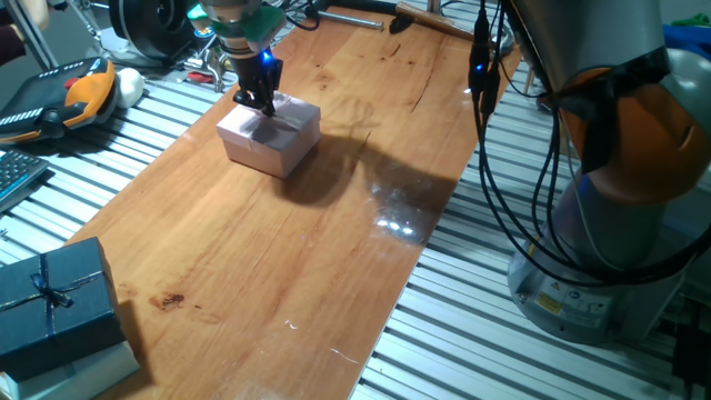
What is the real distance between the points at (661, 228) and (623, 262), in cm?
6.4
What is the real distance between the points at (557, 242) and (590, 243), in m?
0.04
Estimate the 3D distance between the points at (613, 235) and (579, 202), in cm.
5.9
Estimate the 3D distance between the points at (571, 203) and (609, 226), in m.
0.06
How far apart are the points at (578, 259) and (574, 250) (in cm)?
1.3
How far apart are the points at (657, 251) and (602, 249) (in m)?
0.07
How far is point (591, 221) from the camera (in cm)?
66.6
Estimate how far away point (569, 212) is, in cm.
68.5
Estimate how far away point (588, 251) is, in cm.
66.5
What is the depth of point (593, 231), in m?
0.66
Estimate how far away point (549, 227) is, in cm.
70.8
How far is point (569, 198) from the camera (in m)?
0.69
